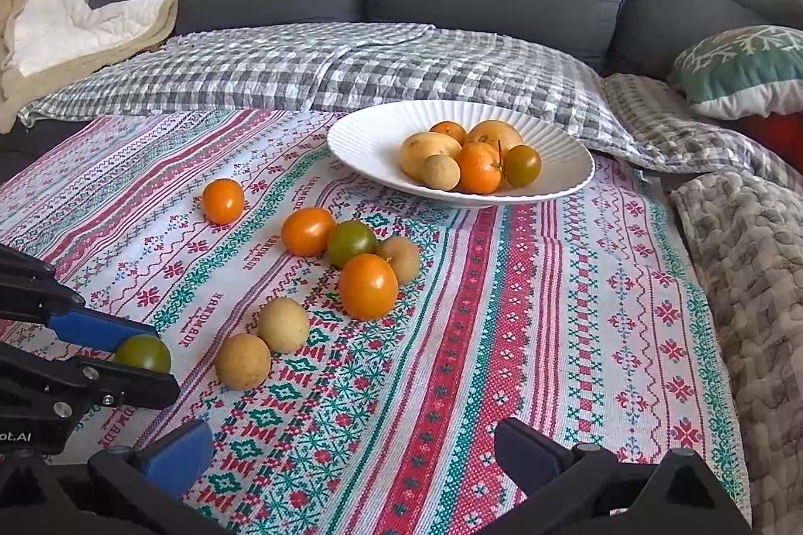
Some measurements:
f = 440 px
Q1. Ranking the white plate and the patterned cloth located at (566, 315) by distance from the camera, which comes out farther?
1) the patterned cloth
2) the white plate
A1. 2

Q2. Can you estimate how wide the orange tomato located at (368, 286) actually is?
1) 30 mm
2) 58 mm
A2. 1

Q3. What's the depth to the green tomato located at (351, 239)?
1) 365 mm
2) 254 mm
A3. 2

